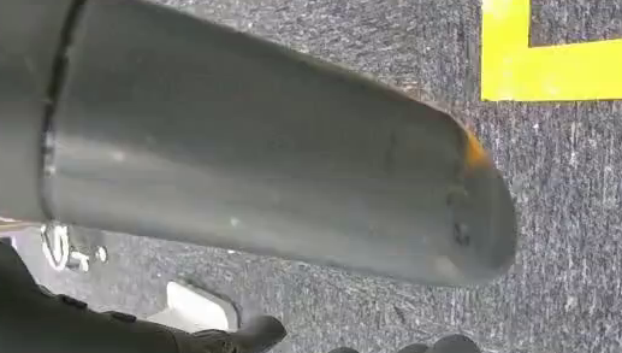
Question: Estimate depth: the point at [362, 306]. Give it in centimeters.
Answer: ~85.4 cm.

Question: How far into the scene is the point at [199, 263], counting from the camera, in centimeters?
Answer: ~124.6 cm.

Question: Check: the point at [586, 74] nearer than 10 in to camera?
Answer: Nope.

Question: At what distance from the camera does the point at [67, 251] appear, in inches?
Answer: ~72.1 in.

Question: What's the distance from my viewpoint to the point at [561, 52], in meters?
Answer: ~0.574 m.

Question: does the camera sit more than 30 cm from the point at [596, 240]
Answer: Yep.

